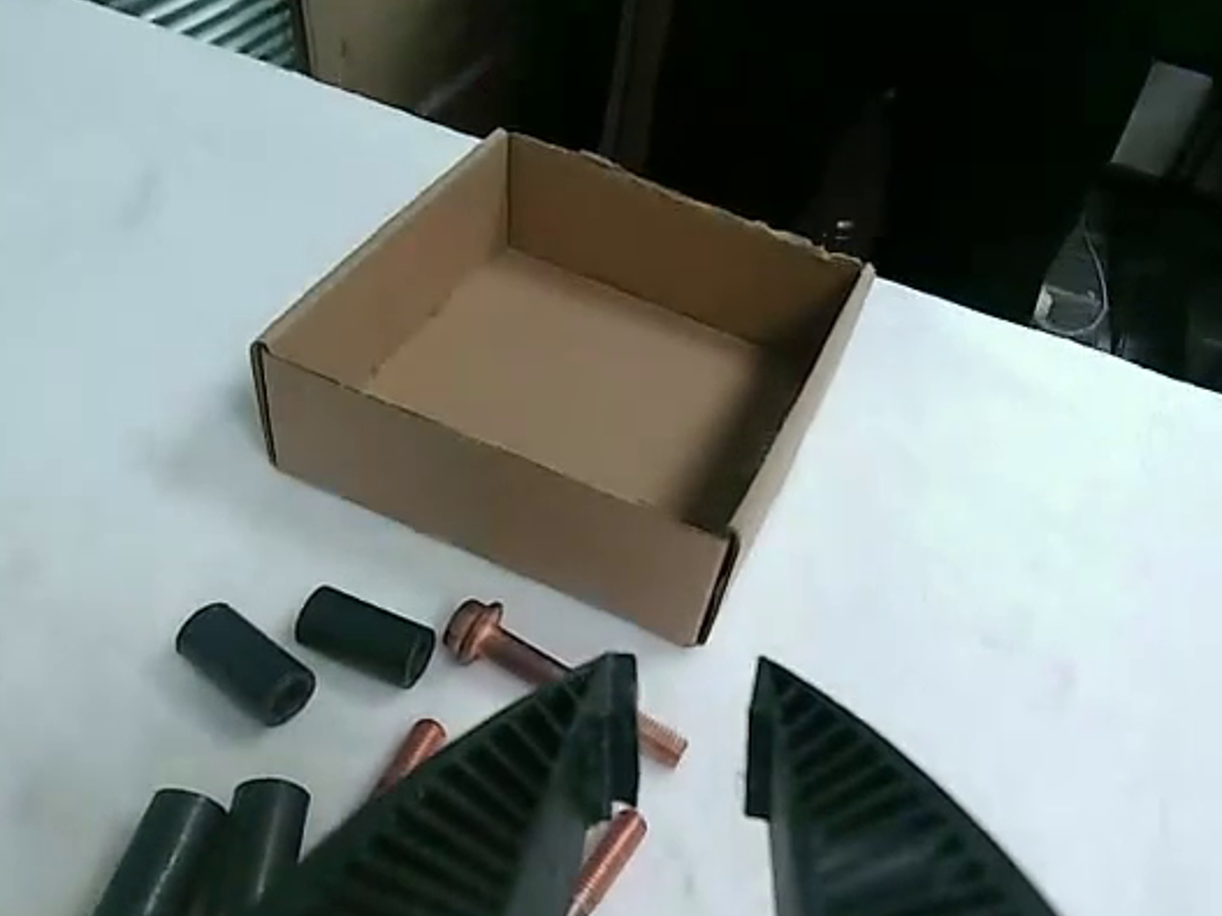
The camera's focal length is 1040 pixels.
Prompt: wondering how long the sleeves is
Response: Approx. 3.7 centimeters

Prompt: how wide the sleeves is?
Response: Approx. 1.8 centimeters

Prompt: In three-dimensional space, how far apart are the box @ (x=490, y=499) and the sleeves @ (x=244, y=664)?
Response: Approx. 7.8 centimeters

